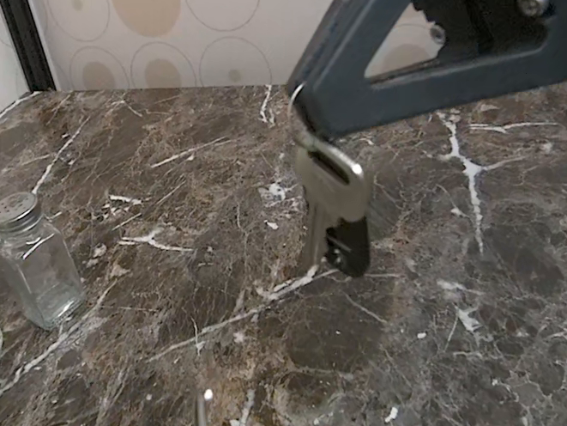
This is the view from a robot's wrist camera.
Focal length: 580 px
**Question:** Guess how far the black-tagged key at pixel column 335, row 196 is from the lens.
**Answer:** ~0.152 meters

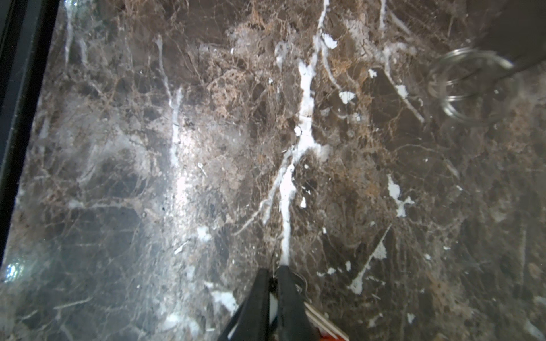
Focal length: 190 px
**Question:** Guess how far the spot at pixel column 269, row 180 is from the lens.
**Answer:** ~0.115 meters

